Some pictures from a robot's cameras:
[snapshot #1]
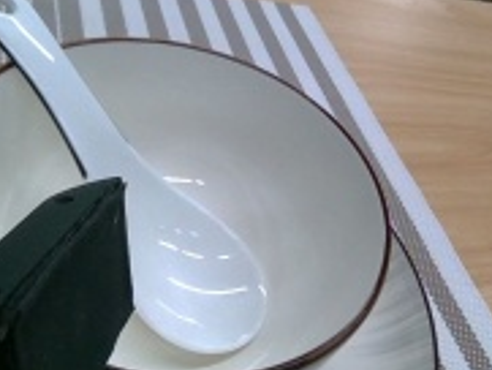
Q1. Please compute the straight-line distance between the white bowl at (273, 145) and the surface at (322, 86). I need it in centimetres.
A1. Around 15.3 cm.

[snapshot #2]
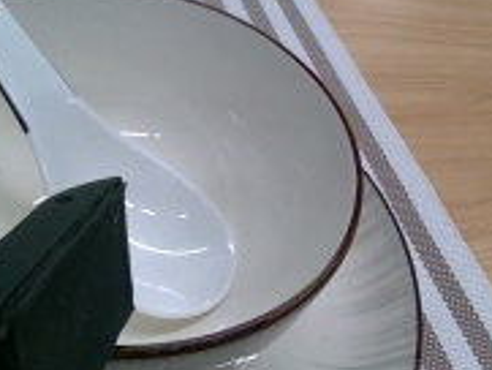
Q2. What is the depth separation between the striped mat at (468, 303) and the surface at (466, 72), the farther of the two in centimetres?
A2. Around 11.6 cm.

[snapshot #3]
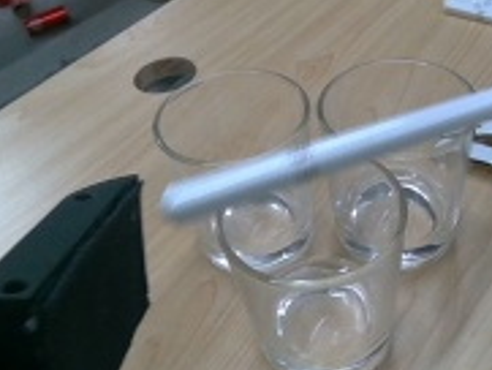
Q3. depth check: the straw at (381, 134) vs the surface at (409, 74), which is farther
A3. The surface at (409, 74).

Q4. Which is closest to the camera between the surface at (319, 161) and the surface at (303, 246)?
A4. The surface at (319, 161).

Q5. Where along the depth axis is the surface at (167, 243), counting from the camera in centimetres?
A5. Around 33.9 cm.

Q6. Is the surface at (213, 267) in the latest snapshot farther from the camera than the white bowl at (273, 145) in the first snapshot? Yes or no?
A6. Yes.

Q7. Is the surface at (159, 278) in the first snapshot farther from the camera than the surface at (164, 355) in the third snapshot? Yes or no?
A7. No.

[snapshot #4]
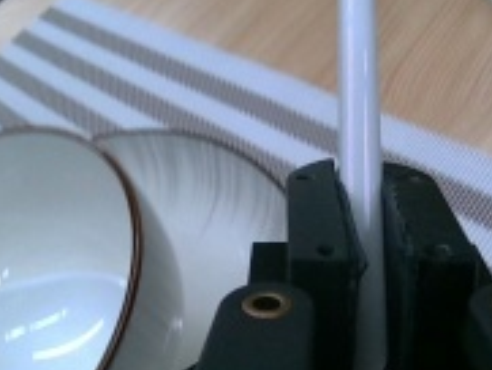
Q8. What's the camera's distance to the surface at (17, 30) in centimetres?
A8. Around 38.2 cm.

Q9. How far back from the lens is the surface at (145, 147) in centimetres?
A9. Around 23.3 cm.

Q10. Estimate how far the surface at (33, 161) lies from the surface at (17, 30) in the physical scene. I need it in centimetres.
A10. Around 22.6 cm.

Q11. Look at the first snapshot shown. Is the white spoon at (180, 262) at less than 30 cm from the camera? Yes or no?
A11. Yes.

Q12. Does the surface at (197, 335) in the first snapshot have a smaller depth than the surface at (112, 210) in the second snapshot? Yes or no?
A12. No.

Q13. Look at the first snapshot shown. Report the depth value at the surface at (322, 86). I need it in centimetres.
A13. Around 33.5 cm.

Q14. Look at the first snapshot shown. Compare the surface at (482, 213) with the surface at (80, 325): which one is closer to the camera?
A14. The surface at (80, 325).

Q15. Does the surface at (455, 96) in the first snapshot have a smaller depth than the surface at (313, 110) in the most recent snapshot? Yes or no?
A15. No.

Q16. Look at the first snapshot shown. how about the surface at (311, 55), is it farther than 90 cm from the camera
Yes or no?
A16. No.

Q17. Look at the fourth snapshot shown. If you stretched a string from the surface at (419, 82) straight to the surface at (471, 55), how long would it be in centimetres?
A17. Around 2.4 cm.

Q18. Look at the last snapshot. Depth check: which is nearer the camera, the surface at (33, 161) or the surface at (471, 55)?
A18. The surface at (33, 161).

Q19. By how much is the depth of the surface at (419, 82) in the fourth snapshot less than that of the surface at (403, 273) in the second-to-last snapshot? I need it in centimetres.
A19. 6.1 cm.

